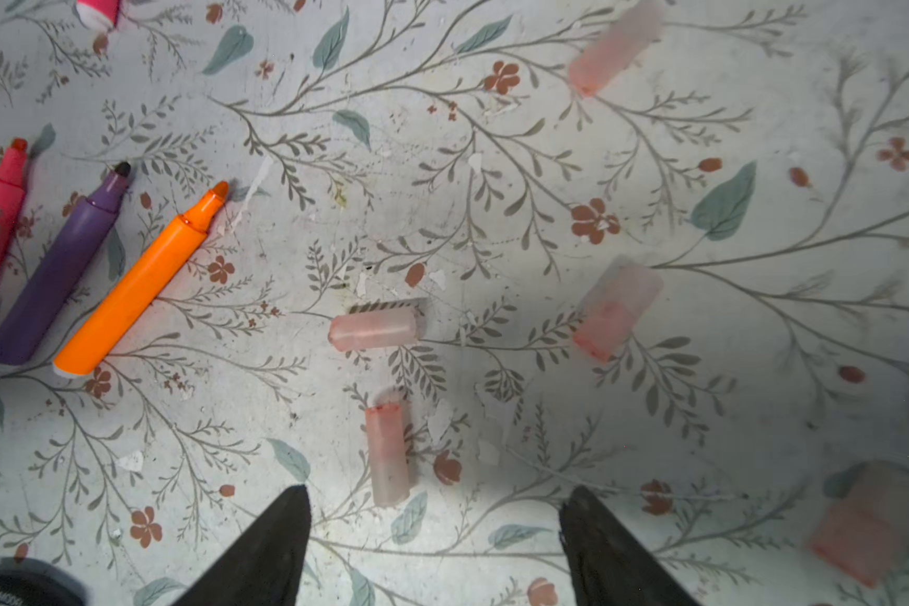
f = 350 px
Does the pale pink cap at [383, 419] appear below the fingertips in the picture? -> No.
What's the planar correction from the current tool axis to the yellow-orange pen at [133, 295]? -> 14.8 cm to the left and 1.4 cm up.
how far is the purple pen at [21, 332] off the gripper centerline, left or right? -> Roughly 21.7 cm to the left for the purple pen at [21, 332].
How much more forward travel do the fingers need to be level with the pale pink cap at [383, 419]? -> Approximately 5.0 cm.
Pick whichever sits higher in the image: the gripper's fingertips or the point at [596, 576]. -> The gripper's fingertips are higher in the image.
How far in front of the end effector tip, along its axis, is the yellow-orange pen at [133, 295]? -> 9.7 cm forward.
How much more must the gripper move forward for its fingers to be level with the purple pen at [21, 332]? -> That'd be 10.0 cm.
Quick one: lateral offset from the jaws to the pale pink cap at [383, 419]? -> 2.1 cm to the left, approximately.
